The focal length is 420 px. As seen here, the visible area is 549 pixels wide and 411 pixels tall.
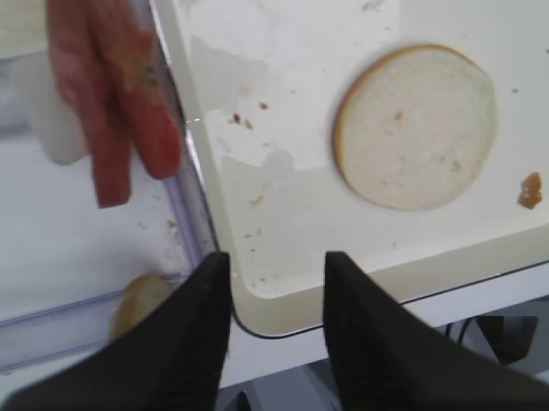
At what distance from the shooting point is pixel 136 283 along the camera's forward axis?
20.7 centimetres

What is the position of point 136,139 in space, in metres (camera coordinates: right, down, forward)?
(-0.054, -0.018, 0.164)

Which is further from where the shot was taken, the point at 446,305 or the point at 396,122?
the point at 446,305

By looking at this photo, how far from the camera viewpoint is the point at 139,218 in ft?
0.757

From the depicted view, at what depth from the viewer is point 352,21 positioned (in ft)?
0.690

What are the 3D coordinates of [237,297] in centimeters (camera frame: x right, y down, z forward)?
(-2.3, 6.8, 25.7)

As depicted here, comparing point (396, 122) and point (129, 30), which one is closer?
point (129, 30)

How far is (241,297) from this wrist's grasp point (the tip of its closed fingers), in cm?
14.6

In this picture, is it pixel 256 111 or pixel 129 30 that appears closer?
pixel 129 30

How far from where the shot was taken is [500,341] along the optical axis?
1.653ft

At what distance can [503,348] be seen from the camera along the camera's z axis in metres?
0.498

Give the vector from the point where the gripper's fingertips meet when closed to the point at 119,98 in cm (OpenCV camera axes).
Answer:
(-6.0, -6.1, 3.9)

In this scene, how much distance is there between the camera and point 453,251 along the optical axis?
11.42 inches

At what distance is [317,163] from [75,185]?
0.129 metres

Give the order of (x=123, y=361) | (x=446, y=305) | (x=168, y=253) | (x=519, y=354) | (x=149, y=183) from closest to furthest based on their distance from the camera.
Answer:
(x=123, y=361) < (x=149, y=183) < (x=168, y=253) < (x=446, y=305) < (x=519, y=354)

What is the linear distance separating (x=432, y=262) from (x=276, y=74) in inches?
6.60

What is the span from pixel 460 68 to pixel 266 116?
0.105 meters

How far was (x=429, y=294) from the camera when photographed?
0.883ft

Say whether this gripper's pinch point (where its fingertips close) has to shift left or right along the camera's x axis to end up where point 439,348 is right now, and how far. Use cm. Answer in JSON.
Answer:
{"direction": "right", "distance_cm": 2.6}

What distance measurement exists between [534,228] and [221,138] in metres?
0.233

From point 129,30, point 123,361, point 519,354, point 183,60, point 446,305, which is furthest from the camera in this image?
point 519,354

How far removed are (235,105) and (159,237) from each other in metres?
0.087

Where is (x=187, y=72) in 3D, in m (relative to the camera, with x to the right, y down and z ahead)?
(-0.042, -0.055, 0.203)

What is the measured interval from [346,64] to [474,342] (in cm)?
43.2

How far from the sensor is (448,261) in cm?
28.5

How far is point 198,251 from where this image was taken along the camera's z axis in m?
0.248

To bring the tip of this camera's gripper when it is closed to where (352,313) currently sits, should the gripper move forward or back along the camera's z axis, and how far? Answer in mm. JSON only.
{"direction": "back", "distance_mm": 34}
